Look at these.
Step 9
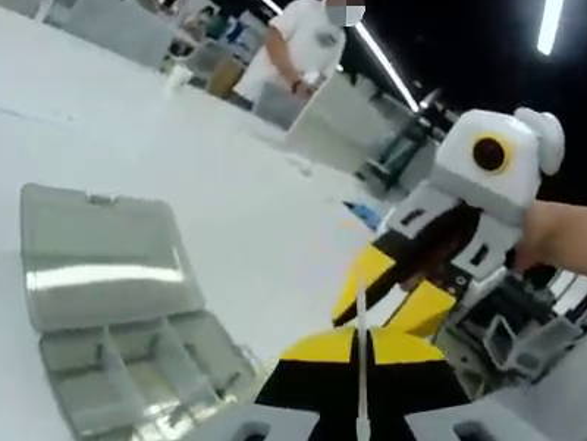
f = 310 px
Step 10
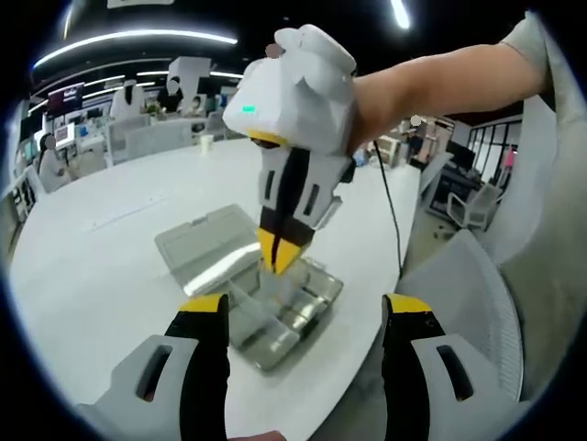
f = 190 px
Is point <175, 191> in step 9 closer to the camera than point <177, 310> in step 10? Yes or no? no
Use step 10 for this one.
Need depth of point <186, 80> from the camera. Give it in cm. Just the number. 321.4
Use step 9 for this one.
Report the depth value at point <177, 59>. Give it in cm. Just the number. 239.3
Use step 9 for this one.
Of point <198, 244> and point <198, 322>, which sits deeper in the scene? point <198, 244>
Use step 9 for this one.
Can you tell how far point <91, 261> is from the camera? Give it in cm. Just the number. 21.8
